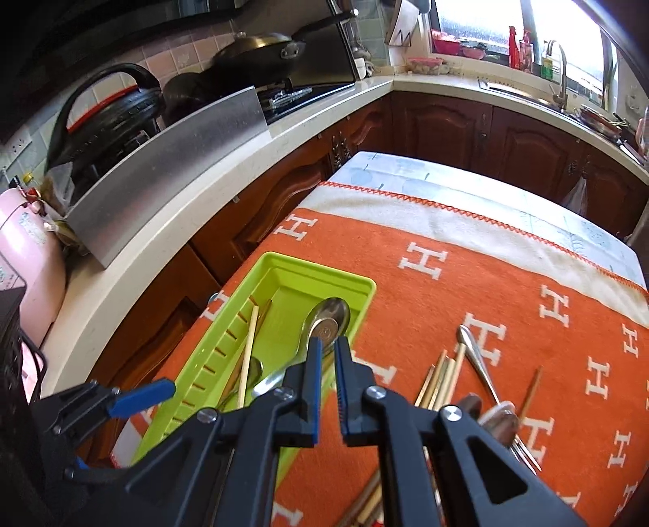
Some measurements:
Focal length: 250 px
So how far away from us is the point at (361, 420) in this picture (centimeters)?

7.1 cm.

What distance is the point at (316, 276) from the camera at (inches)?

9.1 in.

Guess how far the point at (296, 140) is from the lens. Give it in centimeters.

37.3 cm.

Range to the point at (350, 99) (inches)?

18.1 in.

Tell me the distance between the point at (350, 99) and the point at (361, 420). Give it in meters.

0.604 m.

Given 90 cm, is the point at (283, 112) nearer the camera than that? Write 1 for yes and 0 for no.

1

